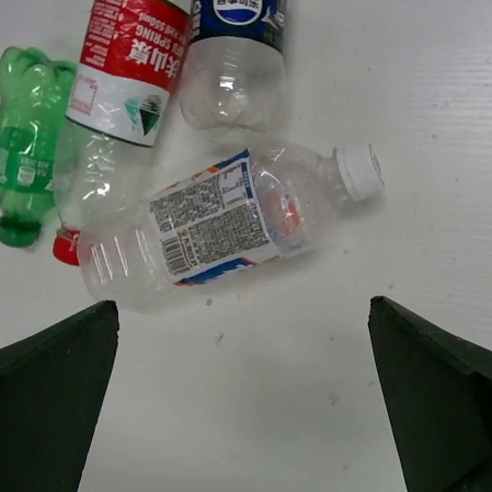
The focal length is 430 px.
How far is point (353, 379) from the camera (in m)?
0.27
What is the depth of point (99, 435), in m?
0.37
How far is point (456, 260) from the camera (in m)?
0.24
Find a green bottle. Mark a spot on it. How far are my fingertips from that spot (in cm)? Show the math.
Where the fingertips would meet: at (243, 307), depth ≈ 14.9 cm
Green bottle: at (33, 83), depth ≈ 30.5 cm
Forward = object depth − fingertip depth = 30.5 − 14.9 = 15.6 cm
Right of the fingertips ≈ -15.5 cm
Down from the fingertips ≈ -13.9 cm
Straight-line distance = √(forward² + right² + down²) = √(15.6² + (-15.5)² + (-13.9)²) = 26.0 cm
